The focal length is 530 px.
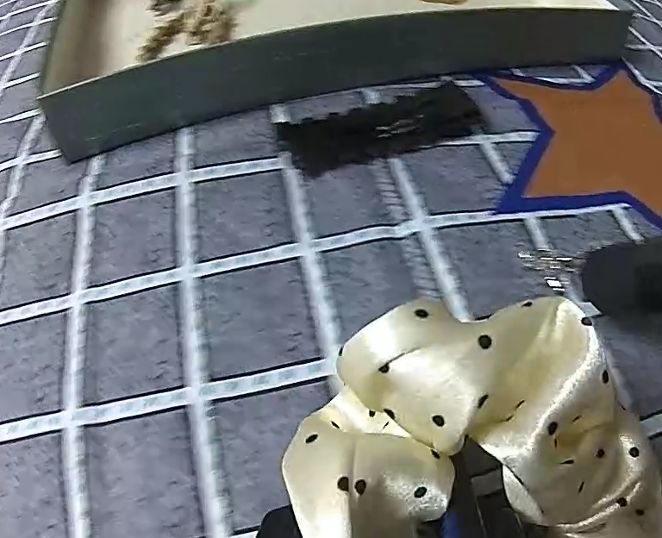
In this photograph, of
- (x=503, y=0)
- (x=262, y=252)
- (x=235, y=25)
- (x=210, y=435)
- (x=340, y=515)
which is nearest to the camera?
(x=340, y=515)

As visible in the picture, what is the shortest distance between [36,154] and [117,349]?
120 mm

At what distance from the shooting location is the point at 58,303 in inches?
6.37

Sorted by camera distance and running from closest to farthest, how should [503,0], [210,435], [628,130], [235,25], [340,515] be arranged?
[340,515]
[210,435]
[628,130]
[235,25]
[503,0]

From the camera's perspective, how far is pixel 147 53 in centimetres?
24.1

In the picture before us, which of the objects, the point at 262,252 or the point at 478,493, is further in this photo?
the point at 262,252

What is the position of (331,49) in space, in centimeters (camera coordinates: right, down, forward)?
(-0.2, -9.0, 20.5)

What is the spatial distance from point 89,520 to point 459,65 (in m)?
0.23

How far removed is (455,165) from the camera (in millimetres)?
195

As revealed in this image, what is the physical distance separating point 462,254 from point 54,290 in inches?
5.41

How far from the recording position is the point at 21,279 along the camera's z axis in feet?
0.55

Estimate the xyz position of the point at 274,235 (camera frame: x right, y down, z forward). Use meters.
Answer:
(-0.019, -0.011, 0.175)

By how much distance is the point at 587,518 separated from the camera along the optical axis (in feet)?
0.29

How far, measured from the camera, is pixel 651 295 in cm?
12.0

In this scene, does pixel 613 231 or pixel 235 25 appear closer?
pixel 613 231

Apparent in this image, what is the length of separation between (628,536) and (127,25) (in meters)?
0.33

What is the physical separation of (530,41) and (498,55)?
19 millimetres

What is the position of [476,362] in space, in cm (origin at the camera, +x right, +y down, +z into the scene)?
(2.7, 1.7, 9.4)

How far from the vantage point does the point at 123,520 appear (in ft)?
0.39

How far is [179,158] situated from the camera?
0.20 m

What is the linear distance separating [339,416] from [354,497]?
0.071ft

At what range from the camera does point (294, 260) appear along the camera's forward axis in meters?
0.17

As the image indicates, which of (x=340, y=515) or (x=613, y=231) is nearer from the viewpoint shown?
(x=340, y=515)
